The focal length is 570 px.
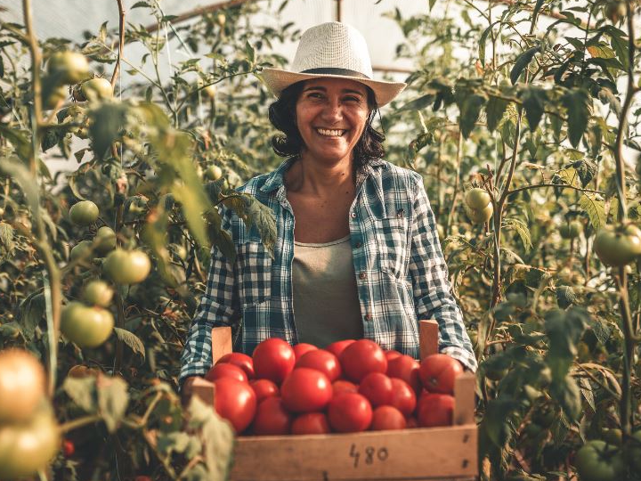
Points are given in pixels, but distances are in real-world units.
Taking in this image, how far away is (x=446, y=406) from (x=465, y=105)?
2.12 feet

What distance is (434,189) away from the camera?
3.99m

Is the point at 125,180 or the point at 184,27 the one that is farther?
the point at 184,27

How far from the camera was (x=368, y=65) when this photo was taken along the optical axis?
6.73 feet

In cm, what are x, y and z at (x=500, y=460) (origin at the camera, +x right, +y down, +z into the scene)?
(55, 67, 176)

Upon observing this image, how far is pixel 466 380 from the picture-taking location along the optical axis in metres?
1.16

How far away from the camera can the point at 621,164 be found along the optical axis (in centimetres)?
131

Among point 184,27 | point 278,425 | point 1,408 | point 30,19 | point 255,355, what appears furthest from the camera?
point 184,27

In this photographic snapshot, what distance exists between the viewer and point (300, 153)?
7.66ft

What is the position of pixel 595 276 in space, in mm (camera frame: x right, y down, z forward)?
(1311, 172, 2767)

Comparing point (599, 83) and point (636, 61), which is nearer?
point (599, 83)

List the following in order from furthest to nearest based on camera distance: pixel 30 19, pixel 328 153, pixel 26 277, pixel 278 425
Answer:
pixel 26 277 > pixel 328 153 > pixel 278 425 > pixel 30 19

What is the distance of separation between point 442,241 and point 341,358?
3.24 feet

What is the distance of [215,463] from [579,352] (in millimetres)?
2198

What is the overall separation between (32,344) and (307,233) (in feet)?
3.19

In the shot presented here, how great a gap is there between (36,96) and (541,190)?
3.47m

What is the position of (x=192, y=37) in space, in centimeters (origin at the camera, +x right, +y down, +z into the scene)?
(-85, -134, 376)

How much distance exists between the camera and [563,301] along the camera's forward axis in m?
1.68

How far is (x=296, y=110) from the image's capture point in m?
2.18

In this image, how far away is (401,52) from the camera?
4642 mm

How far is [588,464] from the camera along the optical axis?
4.27 ft

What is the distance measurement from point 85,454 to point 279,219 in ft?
5.45
